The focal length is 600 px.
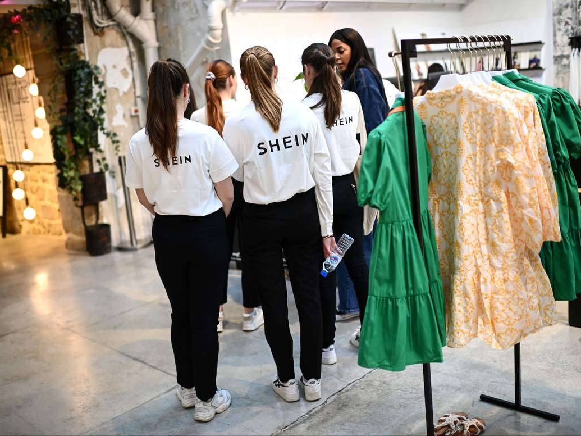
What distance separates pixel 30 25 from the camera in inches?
262

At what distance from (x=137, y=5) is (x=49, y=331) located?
414cm

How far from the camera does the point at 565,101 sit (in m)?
2.32

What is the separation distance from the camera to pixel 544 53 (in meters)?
9.11

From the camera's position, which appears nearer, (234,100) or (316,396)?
(316,396)

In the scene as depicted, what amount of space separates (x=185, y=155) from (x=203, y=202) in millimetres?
220

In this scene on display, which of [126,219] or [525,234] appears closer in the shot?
[525,234]

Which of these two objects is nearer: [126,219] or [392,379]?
[392,379]

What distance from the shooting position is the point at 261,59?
2.67 m

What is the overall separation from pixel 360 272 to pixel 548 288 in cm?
117

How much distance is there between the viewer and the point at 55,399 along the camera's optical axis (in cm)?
330

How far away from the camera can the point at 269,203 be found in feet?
8.83

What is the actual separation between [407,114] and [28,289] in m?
4.57

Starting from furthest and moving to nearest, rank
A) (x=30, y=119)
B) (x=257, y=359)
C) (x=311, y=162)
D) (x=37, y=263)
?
(x=30, y=119) → (x=37, y=263) → (x=257, y=359) → (x=311, y=162)

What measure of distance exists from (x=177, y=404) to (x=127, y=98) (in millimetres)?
4599

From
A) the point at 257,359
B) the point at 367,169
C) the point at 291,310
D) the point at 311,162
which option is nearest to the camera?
the point at 367,169

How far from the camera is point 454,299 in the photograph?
86.2 inches

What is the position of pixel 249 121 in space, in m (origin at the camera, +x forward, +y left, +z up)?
(2.66, 0.18, 0.43)

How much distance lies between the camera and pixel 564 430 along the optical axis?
2.49 m

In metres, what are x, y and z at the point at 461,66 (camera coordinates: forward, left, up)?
(2.30, -0.65, 0.58)

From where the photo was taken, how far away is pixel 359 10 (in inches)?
314

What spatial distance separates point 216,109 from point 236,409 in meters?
1.73

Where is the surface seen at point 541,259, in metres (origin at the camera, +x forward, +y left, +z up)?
(2.40, -1.00, -0.16)
